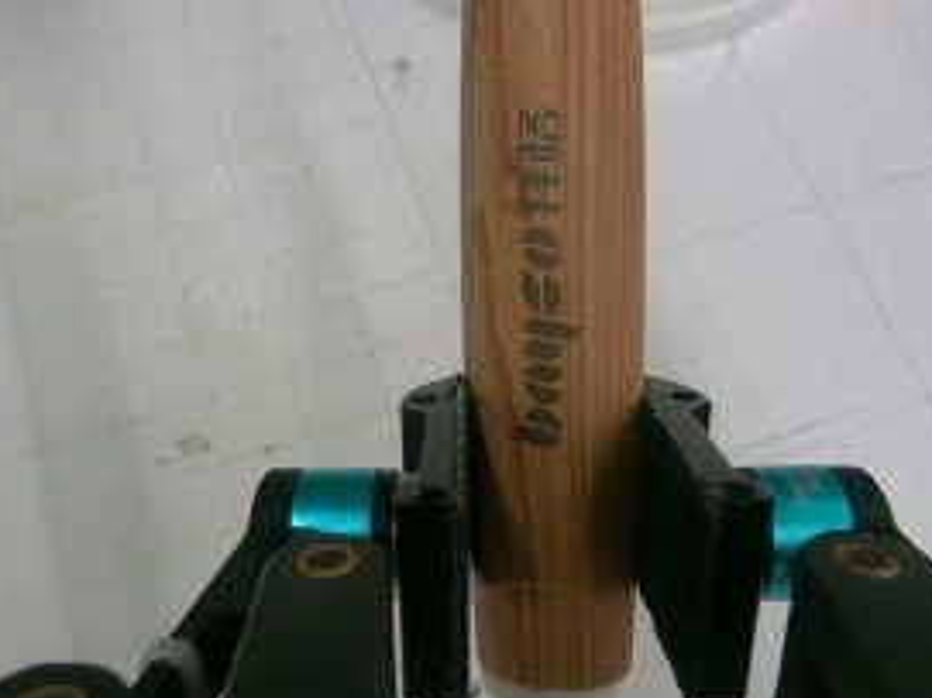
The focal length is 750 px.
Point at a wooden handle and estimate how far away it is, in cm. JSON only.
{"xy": [555, 49], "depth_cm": 8.5}
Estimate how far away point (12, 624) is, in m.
0.191
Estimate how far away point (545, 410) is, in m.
0.090
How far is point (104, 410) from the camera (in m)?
0.211
